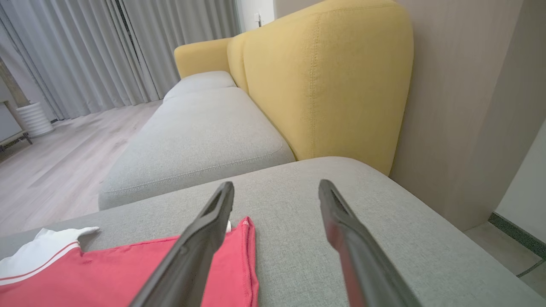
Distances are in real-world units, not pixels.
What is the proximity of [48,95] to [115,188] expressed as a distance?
3.701 metres

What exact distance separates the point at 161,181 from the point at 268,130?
358 mm

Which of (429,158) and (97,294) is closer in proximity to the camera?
(97,294)

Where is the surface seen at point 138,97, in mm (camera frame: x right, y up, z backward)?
(-2050, 1105, -3147)

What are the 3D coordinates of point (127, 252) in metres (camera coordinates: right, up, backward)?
(-0.197, -0.111, -0.279)

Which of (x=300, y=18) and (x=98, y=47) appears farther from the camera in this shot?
(x=98, y=47)

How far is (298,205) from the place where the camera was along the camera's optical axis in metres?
0.337

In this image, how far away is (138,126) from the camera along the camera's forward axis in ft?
7.016

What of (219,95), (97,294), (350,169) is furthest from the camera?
(219,95)

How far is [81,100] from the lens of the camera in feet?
9.687

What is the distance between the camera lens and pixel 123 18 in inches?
105.47

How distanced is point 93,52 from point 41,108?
0.999 metres

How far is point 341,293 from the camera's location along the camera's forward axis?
0.217 m

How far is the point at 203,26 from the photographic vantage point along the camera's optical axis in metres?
2.943

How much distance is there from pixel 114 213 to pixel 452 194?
2.615 feet

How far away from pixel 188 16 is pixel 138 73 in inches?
42.30

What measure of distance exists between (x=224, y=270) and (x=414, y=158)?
0.623 m

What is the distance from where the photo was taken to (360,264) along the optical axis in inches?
2.68

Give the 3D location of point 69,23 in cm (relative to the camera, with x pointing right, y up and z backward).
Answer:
(-263.2, 190.0, -253.7)

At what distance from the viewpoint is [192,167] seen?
1.854ft

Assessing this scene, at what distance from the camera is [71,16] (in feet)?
8.263

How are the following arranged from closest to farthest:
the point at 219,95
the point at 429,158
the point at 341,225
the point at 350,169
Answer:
the point at 341,225, the point at 350,169, the point at 429,158, the point at 219,95
